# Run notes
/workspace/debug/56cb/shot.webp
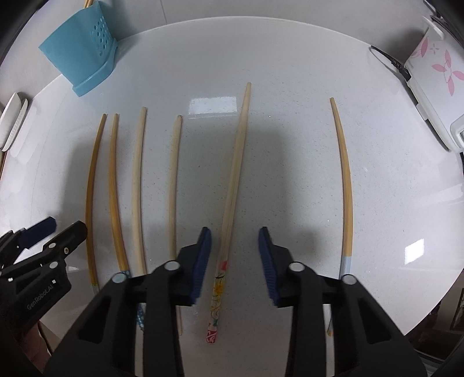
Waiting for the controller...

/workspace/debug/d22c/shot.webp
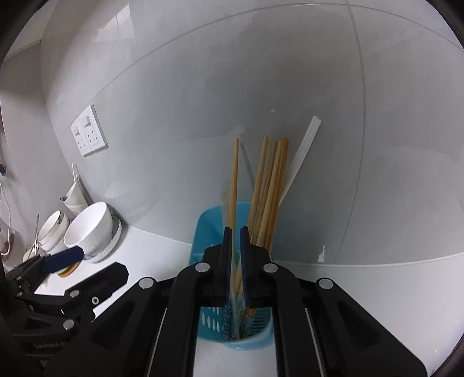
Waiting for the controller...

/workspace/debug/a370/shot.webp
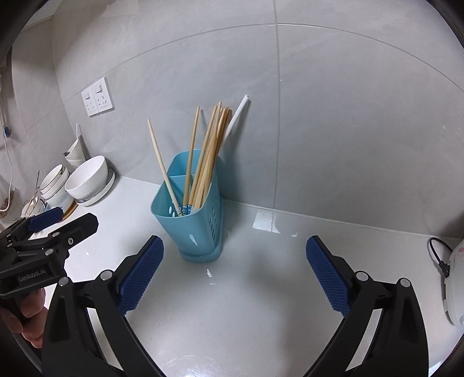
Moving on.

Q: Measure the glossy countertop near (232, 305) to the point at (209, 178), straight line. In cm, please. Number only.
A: 20.0
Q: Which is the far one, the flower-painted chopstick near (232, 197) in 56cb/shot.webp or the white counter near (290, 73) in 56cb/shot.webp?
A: white counter
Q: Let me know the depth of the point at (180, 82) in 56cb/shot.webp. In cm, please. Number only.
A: 16.7
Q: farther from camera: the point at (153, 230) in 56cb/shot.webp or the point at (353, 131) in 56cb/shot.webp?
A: point at (353, 131) in 56cb/shot.webp
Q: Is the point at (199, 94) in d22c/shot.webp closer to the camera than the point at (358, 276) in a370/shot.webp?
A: No.
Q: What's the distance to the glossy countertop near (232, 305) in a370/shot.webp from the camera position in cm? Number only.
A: 23.7
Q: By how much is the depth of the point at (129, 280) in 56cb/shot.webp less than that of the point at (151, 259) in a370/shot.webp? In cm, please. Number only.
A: 2.5
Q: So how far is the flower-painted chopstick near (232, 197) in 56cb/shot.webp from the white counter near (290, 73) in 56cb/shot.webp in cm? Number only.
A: 16.4
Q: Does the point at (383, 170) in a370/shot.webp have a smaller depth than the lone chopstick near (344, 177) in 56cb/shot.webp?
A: No.
